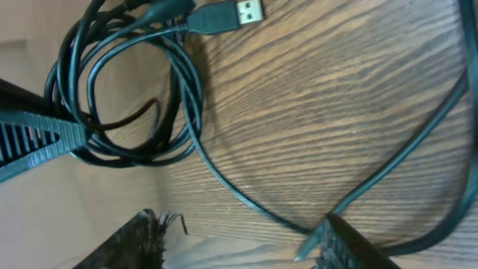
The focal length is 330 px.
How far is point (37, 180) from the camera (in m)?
0.877
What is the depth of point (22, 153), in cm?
19.2
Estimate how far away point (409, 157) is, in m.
0.136
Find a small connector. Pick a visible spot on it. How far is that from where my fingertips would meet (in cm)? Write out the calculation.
Where the fingertips would meet: at (244, 228), depth ≈ 9.5 cm
Small connector: at (215, 18), depth ≈ 18.7 cm
Ahead = object depth − fingertip depth = 18.7 − 9.5 = 9.2 cm
Right of the fingertips ≈ -1.7 cm
Down from the fingertips ≈ -8.7 cm
Total distance = √(ahead² + right² + down²) = √(9.2² + (-1.7)² + (-8.7)²) = 12.8 cm
